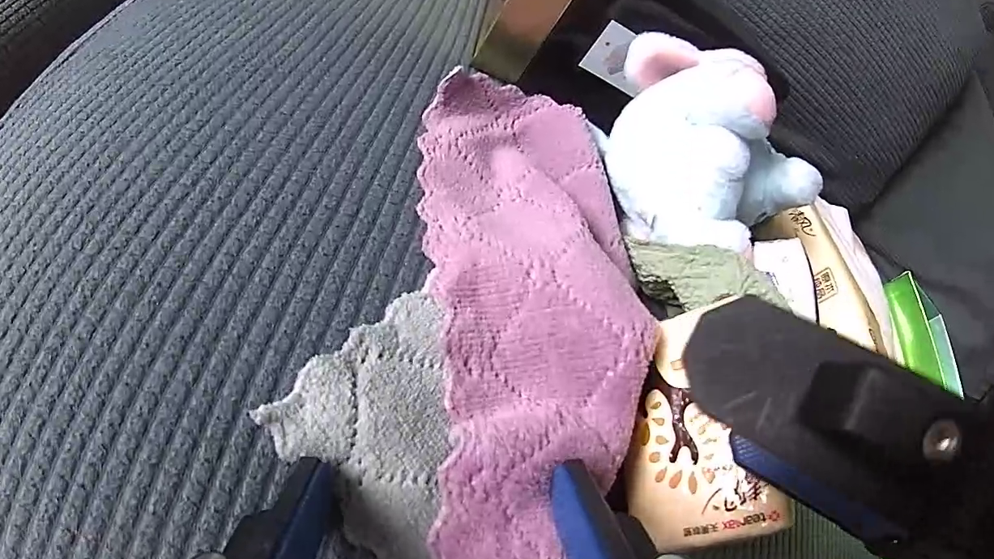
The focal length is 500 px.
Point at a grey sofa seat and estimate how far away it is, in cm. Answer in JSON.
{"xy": [189, 207], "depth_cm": 13.8}
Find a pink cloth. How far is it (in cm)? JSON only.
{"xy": [549, 335], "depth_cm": 14.5}
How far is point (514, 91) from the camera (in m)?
0.204
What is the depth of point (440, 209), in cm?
17.0
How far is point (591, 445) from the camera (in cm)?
13.0
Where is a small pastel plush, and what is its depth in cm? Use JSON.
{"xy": [684, 145], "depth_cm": 16.6}
